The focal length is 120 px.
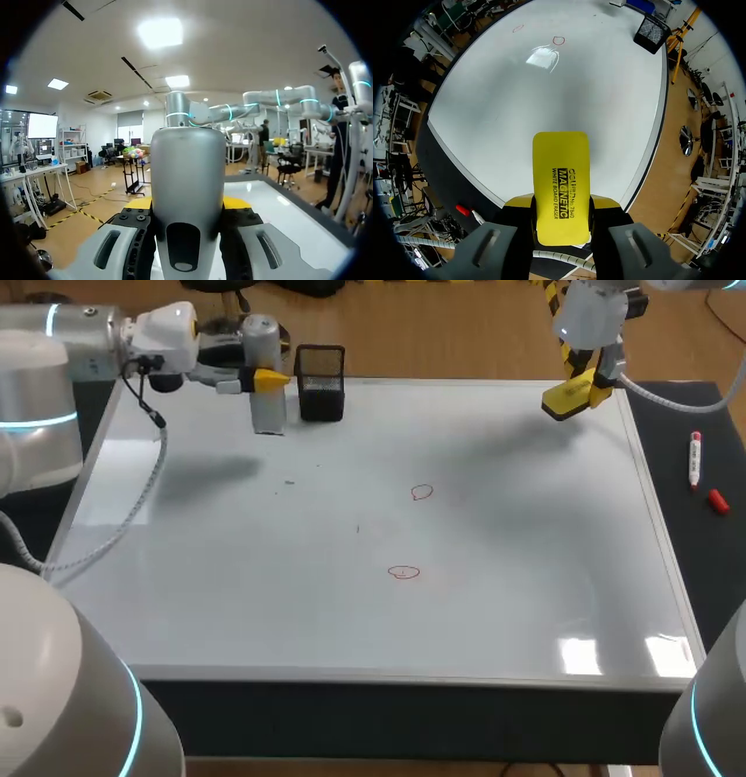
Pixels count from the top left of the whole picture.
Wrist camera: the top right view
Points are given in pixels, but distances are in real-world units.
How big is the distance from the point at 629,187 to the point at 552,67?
0.258m

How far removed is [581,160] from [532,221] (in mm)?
60

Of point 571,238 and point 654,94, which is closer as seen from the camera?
point 571,238

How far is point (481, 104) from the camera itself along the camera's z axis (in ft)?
0.659

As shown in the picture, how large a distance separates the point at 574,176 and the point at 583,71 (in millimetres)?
190

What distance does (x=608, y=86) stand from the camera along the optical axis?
194mm

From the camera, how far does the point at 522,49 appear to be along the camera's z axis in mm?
210

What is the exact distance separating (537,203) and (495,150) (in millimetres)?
146

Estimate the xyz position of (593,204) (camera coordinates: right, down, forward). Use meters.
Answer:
(0.023, 0.046, 0.082)

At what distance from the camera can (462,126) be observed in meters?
0.199

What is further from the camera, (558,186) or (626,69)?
(626,69)

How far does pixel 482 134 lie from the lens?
7.67 inches

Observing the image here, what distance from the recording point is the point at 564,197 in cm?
8.9

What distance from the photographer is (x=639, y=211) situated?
186mm

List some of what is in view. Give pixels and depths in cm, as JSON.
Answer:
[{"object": "board", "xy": [518, 105], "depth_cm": 19.6}, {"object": "eraser", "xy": [561, 181], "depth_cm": 9.2}]

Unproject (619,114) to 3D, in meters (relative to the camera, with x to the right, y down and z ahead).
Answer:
(0.097, -0.048, 0.189)

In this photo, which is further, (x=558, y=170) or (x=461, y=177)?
(x=461, y=177)

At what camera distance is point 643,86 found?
193 millimetres
